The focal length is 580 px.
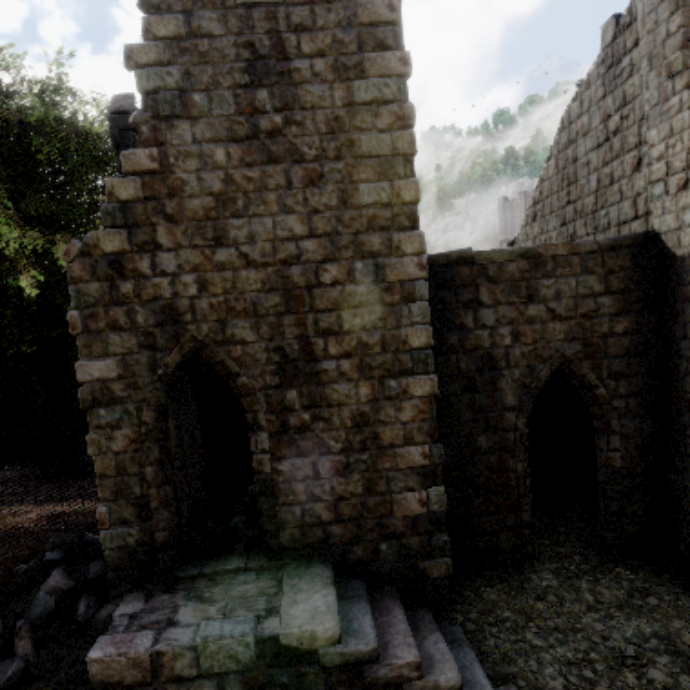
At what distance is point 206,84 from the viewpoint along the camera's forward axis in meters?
9.76

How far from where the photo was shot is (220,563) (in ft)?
33.4

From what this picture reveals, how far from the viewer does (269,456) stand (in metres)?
9.95

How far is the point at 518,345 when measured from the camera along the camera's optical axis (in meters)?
11.5

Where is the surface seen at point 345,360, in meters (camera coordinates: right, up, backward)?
(0.01, -0.29, -10.07)

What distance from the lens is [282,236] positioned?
32.6ft

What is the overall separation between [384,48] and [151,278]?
17.9ft

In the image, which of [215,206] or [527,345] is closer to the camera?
[215,206]

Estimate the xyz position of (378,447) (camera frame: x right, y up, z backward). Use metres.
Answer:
(0.59, -1.83, -10.17)

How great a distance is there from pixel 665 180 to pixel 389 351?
6153mm

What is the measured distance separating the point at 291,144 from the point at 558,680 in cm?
950

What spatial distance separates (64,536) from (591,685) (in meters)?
9.95

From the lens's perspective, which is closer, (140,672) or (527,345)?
(140,672)

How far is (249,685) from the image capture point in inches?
306

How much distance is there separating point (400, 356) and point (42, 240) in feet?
22.0

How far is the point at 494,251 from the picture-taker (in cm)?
1131

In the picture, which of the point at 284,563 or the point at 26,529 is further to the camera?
the point at 26,529

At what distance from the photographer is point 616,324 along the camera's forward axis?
38.0 ft

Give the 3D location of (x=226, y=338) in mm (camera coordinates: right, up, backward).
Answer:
(-2035, 88, -9908)

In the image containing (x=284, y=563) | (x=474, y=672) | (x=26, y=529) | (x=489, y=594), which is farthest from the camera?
(x=26, y=529)

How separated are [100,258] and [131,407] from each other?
2535 mm

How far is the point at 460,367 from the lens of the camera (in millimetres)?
11375

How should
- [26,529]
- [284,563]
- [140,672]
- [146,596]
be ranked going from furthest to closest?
[26,529] → [284,563] → [146,596] → [140,672]
